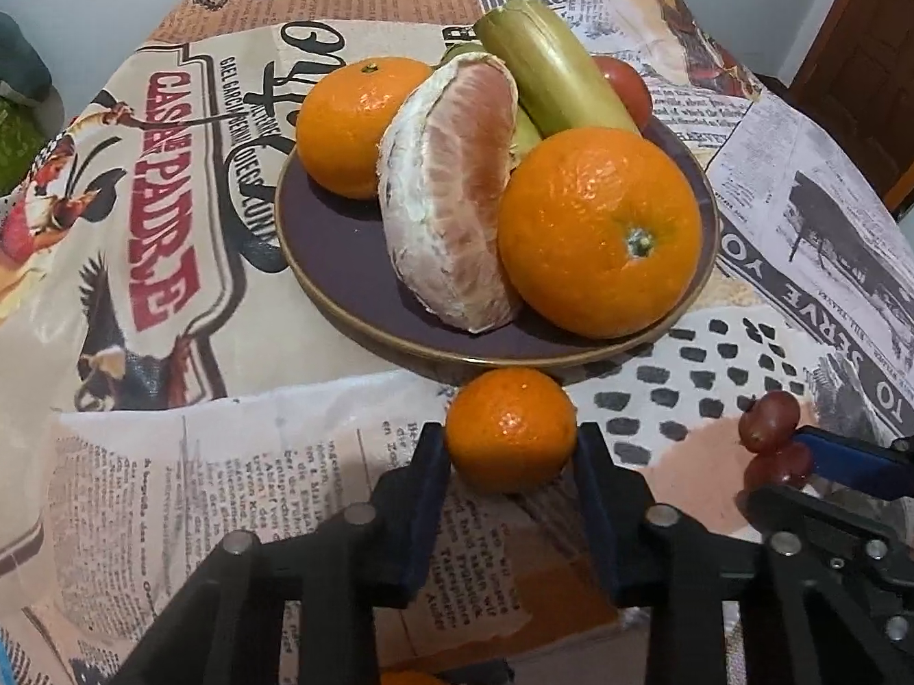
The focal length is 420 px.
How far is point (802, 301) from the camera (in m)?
0.18
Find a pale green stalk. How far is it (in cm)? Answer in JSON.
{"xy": [547, 71], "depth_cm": 14.1}
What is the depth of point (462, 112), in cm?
12.1
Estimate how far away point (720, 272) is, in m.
0.18
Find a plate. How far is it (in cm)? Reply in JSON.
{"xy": [349, 270], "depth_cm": 14.1}
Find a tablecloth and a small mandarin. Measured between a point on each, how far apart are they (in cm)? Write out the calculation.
Tablecloth: pixel (169, 435), depth: about 11.3 cm
Small mandarin: pixel (510, 427), depth: about 10.3 cm
Gap in the image plane: about 12.7 cm
Depth gap = 11.3 - 10.3 = 1.0 cm
Straight-line distance = sqrt(gap in the image plane^2 + depth gap^2) = sqrt(12.7^2 + 1.0^2) = 12.7 cm
